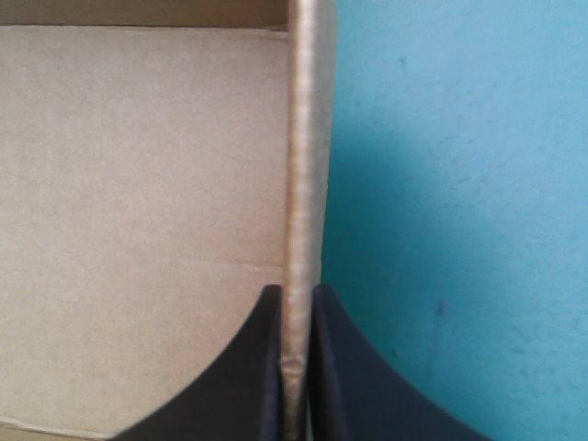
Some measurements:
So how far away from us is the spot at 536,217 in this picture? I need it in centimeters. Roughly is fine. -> 24 cm
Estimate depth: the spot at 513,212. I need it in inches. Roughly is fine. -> 10 in
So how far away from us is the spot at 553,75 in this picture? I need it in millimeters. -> 239 mm
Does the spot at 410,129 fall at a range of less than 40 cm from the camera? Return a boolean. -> true
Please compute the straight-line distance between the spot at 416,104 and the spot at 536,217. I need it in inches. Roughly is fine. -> 3 in
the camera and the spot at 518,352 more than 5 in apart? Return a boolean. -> true
